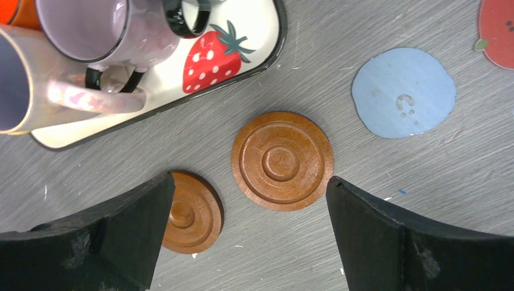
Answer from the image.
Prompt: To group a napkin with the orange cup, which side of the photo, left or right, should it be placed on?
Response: Left.

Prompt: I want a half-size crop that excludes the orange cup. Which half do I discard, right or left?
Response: Left.

